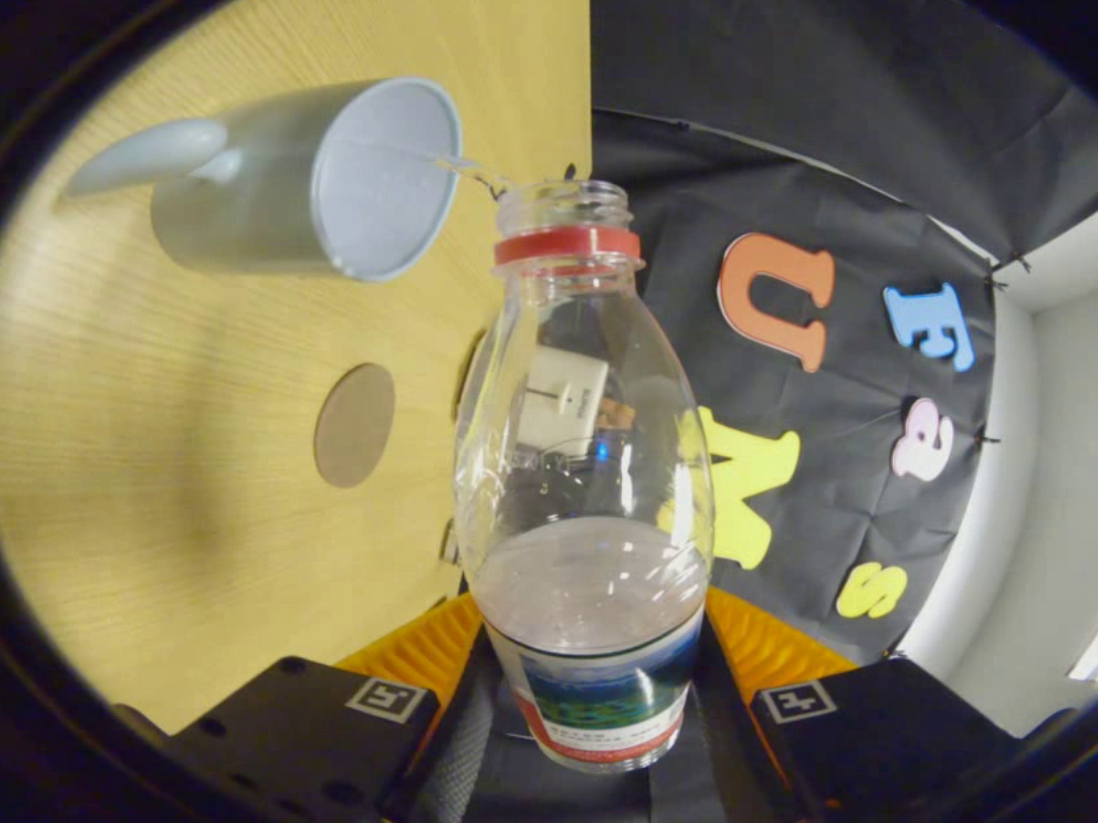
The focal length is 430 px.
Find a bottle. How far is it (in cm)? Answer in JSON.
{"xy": [580, 445], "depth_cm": 8.6}
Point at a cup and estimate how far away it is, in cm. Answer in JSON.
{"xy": [305, 188], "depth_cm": 7.5}
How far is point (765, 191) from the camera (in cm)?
90.4
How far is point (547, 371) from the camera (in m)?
0.087
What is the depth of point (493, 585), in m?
0.093
